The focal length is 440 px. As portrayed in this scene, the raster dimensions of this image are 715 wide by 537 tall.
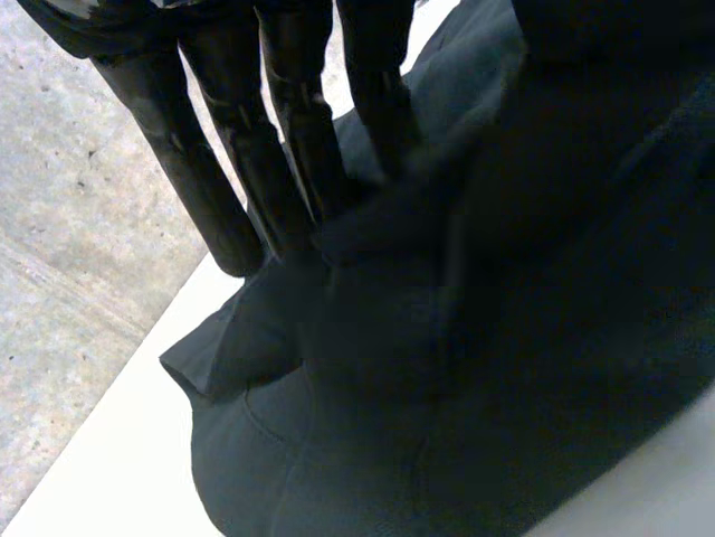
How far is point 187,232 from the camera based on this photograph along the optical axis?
1.777 ft

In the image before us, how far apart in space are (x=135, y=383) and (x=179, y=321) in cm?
6.3

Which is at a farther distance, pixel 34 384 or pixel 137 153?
pixel 137 153

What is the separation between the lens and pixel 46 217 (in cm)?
44.7

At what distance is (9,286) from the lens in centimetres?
41.5

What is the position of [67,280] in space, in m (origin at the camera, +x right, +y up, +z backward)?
(-0.299, -0.008, -0.448)

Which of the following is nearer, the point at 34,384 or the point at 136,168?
the point at 34,384

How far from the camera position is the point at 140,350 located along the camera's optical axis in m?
0.458

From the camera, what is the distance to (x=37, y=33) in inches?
18.85

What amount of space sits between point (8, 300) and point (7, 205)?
0.095m

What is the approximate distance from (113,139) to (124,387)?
29.1 cm

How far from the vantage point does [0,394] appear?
0.395 m

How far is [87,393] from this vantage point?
438 millimetres

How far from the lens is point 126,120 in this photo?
0.522m

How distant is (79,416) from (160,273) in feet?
0.552

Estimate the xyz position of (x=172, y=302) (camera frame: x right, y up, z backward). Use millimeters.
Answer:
(-213, -35, -500)

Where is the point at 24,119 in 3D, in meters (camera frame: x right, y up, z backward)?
(-0.349, 0.160, -0.453)

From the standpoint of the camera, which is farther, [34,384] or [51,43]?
[51,43]

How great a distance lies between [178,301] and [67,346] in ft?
0.367

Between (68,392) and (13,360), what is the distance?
0.182ft

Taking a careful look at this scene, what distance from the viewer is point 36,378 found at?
16.29 inches
